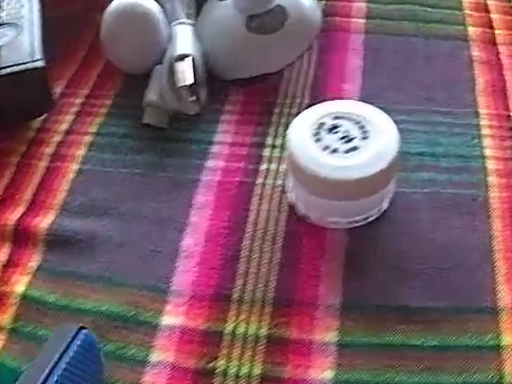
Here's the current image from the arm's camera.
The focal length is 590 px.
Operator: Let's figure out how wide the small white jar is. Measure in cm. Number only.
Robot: 2.6
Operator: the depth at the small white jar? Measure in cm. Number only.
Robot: 13.1
